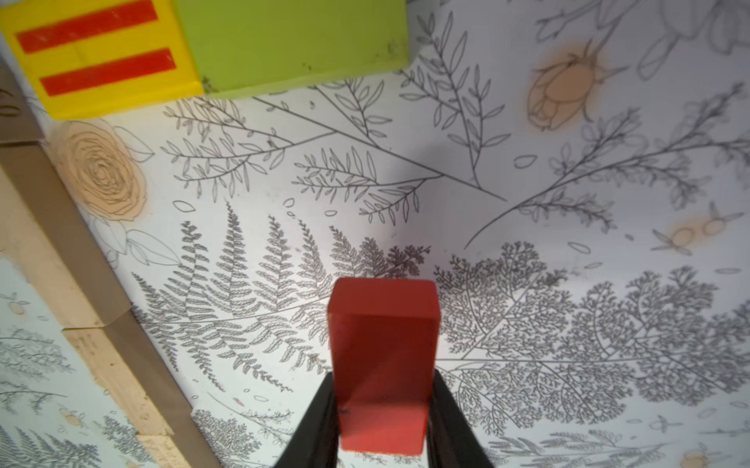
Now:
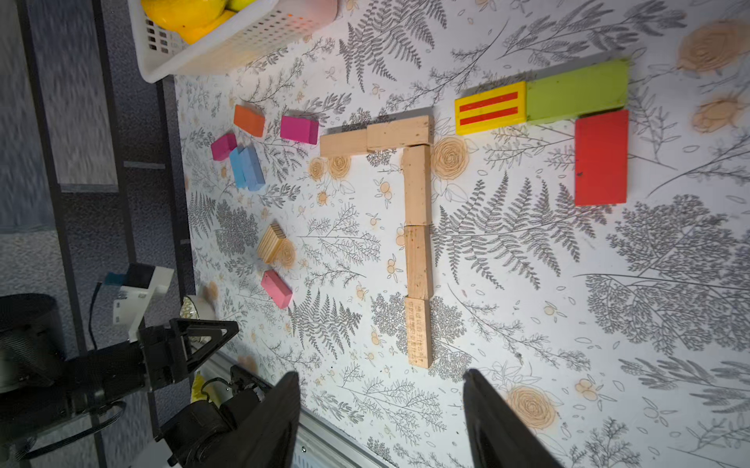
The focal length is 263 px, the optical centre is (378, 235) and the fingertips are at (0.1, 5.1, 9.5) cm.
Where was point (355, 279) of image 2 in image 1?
[49, 401]
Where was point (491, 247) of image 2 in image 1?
[253, 337]
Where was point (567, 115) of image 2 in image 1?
[301, 79]
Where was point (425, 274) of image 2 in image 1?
[151, 401]
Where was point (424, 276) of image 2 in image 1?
[148, 405]
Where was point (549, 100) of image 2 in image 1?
[239, 37]
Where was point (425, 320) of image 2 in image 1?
[186, 457]
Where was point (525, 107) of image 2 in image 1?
[189, 53]
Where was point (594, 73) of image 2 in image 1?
out of view
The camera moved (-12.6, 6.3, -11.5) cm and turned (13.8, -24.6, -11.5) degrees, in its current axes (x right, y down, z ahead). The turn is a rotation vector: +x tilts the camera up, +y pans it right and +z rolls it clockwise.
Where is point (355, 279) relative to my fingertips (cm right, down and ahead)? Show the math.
In image 1: (49, 401)
Lens distortion: small
Corrected for the turn = (49, 401) rotated by (-13.8, 24.6, 11.5) degrees = (201, 375)
Disparity in x = 201 − 355 = -154 px
Pixels from centre = 201 − 378 = -177 px
Depth = (focal length × move right − pixels from centre × move ahead) / disparity = (263 × (-12.6) − (-177) × (-11.5)) / (-154) = (-3313.8 − 2035.5) / (-154) = -5349.3 / (-154) = 34.7 cm
Right of the camera ≈ -3.1 cm
Down from the camera ≈ 5.4 cm
From the fingertips = (right, down, depth) − fingertips = (-3.1, 5.4, 34.7) − (0.1, 5.1, 9.5) = (-3.2, 0.3, 25.2) cm
Would closing now pinch that exact spot? no
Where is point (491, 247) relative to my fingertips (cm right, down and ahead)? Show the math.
In image 1: (253, 337)
Lens distortion: small
Corrected for the turn = (253, 337) rotated by (-13.8, 24.6, 11.5) degrees = (344, 384)
Disparity in x = 344 − 491 = -147 px
Pixels from centre = 344 − 378 = -34 px
Depth = (focal length × move right − pixels from centre × move ahead) / disparity = (263 × (-12.6) − (-34) × (-11.5)) / (-147) = (-3313.8 − 391) / (-147) = -3704.8 / (-147) = 25.2 cm
Right of the camera ≈ 10.9 cm
Down from the camera ≈ 1.0 cm
From the fingertips = (right, down, depth) − fingertips = (10.9, 1.0, 25.2) − (0.1, 5.1, 9.5) = (10.8, -4.1, 15.7) cm
Would closing now pinch that exact spot? no
